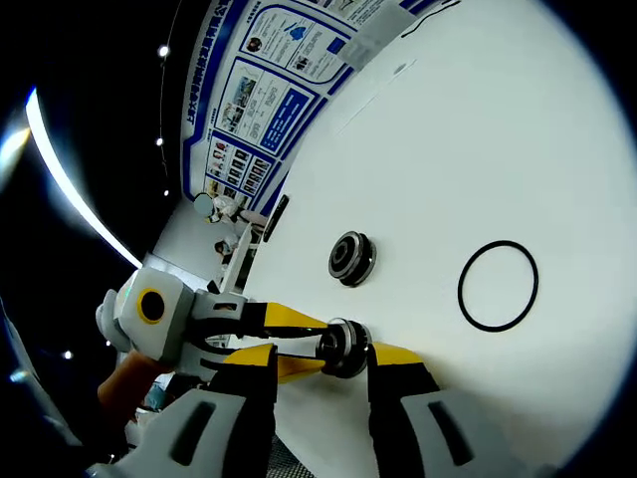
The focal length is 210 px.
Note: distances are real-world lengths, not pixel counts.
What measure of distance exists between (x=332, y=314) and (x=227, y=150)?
3.052 m

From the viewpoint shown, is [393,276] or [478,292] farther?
[393,276]

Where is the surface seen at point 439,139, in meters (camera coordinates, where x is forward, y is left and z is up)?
(0.144, -0.100, 0.092)

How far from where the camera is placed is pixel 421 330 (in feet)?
0.329

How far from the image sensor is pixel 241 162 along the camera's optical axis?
2.697m

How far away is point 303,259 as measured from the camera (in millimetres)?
302

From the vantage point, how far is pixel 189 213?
3.767 metres

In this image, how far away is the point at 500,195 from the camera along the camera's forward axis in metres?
0.083

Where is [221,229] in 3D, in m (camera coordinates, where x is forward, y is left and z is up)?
(3.965, 2.071, 0.363)

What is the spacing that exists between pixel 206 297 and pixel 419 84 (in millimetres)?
370

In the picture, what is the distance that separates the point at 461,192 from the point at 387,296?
8.5 cm

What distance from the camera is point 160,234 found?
3.407 meters

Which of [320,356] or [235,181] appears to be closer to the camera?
[320,356]

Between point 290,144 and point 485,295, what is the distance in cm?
264.9

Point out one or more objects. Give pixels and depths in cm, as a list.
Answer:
- small metal wheel [345, 347]: 12.0 cm

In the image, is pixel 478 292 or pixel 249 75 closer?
pixel 478 292

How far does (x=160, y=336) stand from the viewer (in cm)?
11.2

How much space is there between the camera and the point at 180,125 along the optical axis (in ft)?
7.032
